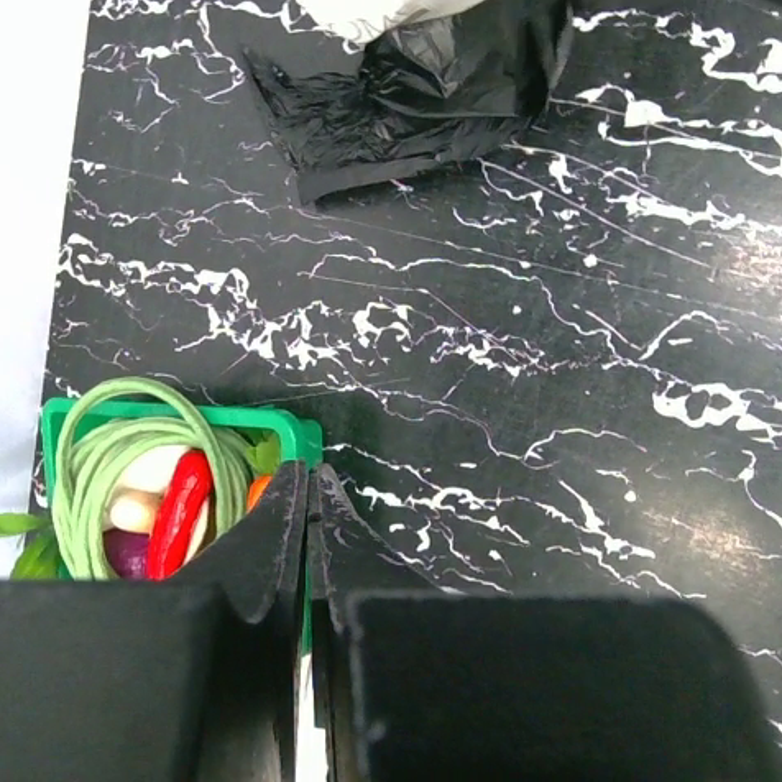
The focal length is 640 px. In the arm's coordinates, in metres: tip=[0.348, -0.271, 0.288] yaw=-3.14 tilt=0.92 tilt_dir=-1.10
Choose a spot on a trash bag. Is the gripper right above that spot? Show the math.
Trash bag: pixel (441, 91)
Going straight down, the gripper lands at: (539, 399)
Offset right in the image ≈ -0.052 m
Offset up in the image ≈ 0.175 m
Image right, in the arm's axes = (cos(yaw), sin(yaw)) = (cos(-3.14), sin(-3.14)) = (-1.000, -0.002)
Image up, in the arm's axes = (-sin(yaw), cos(yaw)) = (0.002, -1.000)
Move = offset right * image right + offset up * image up = -0.052 * (-1.000, -0.002) + 0.175 * (0.002, -1.000) = (0.052, -0.175) m
Goal = tip + move = (0.348, -0.271) + (0.052, -0.175) = (0.400, -0.446) m
Length of the move = sqrt(0.052^2 + (-0.175)^2) = 0.183 m
Lined up (within 0.02 m)? 0.183 >= 0.02, so no
